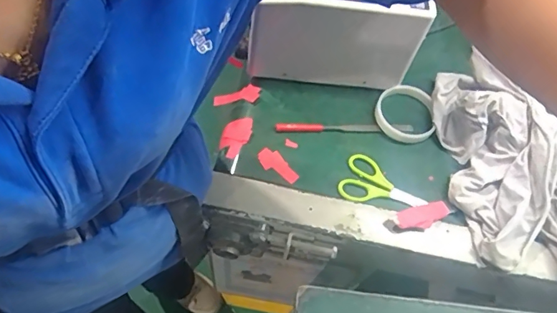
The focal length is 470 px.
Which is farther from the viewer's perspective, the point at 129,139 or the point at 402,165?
the point at 402,165

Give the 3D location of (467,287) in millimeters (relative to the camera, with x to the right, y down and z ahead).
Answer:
(246, 171, 618)

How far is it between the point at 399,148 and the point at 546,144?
171 millimetres

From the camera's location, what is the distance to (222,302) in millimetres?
1220

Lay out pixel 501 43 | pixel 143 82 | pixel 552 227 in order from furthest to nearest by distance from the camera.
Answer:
pixel 552 227, pixel 501 43, pixel 143 82

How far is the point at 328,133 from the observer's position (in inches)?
24.31

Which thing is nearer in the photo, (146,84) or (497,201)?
(146,84)

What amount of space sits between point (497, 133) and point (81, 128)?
510mm

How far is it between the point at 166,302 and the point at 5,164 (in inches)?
42.07

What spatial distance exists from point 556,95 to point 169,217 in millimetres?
345

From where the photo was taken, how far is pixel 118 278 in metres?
0.464

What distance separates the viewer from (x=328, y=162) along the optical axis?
23.82 inches

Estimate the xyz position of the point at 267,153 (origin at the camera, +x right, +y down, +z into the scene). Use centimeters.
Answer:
(-1.4, -0.4, 59.6)

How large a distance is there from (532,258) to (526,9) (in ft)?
1.199

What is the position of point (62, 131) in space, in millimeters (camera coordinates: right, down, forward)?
(-112, -13, 246)

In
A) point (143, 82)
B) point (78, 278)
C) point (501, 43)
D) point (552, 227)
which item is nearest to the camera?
point (143, 82)

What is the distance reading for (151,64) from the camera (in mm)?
254

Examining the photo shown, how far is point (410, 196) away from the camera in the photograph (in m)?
0.587

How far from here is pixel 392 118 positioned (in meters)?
0.637

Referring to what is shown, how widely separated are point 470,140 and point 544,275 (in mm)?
179

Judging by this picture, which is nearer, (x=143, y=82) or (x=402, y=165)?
(x=143, y=82)

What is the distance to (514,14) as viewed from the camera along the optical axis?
30.0 centimetres

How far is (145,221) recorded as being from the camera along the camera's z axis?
446 mm
